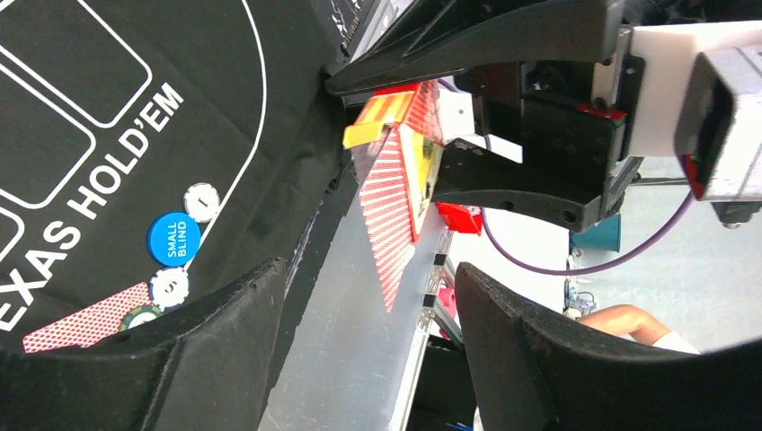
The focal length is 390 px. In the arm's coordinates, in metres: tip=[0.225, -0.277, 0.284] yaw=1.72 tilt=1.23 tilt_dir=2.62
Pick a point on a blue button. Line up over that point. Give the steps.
Blue button: pixel (175, 231)
Spot straight below the gripper: (50, 233)
Gap right in the picture ≈ 0.094 m
Gap up in the picture ≈ -0.004 m
Picture right, in the arm's axes = (cos(yaw), sin(yaw)) = (cos(1.72), sin(1.72)) = (-0.149, 0.989)
Picture up, in the arm's axes = (-sin(yaw), cos(yaw)) = (-0.989, -0.149)
Move = gap right × picture right + gap up × picture up = 0.094 × (-0.149, 0.989) + (-0.004) × (-0.989, -0.149) = (-0.010, 0.094) m
Goal = tip + move = (0.225, -0.277) + (-0.010, 0.094) = (0.215, -0.183) m
Length of the move = √((-0.010)² + 0.094²) = 0.095 m
Lined up to begin with (within 0.02 m)? 0.095 ≥ 0.02, so no
